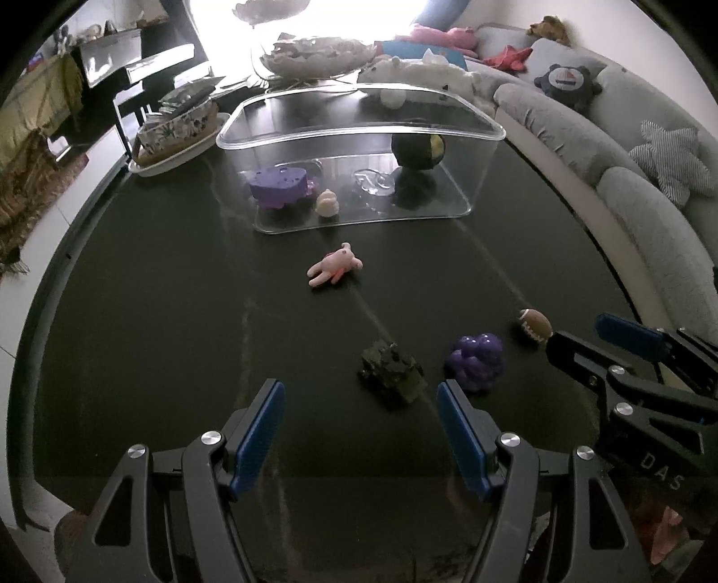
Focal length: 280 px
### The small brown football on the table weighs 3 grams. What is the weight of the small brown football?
The small brown football weighs 3 grams.

### How far away does the pink plush toy located at column 335, row 269 sit from the point where this was shot? Answer in millimeters. Roughly is fine. Answer in a sentence.
The camera is 197 mm from the pink plush toy located at column 335, row 269.

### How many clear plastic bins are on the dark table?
There is one clear plastic bin on the table.

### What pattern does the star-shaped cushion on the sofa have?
The star-shaped cushion has thin stripes.

### Is the small brown football located at column 535, row 324 less than 300 mm from the camera? True or false?
True.

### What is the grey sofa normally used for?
Sitting or lounging on

